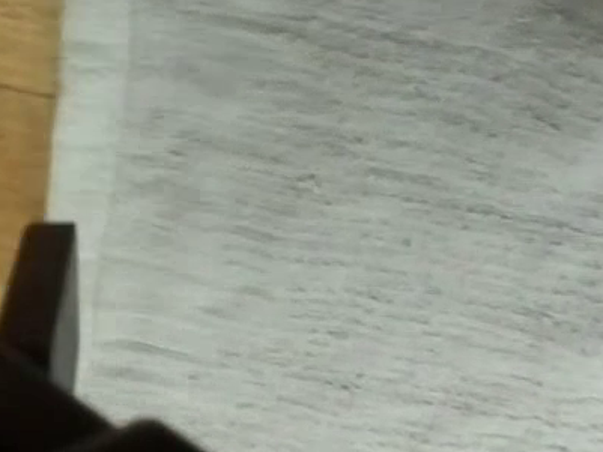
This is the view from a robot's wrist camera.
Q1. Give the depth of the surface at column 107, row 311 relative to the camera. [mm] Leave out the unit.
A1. 295

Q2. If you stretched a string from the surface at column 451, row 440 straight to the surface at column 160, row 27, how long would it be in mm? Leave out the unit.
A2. 146

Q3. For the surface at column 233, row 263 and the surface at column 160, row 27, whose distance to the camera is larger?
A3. surface at column 233, row 263

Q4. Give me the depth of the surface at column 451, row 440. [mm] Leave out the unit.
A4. 320

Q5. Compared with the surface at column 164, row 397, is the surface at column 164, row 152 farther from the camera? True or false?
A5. False.

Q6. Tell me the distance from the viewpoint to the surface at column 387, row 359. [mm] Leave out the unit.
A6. 304

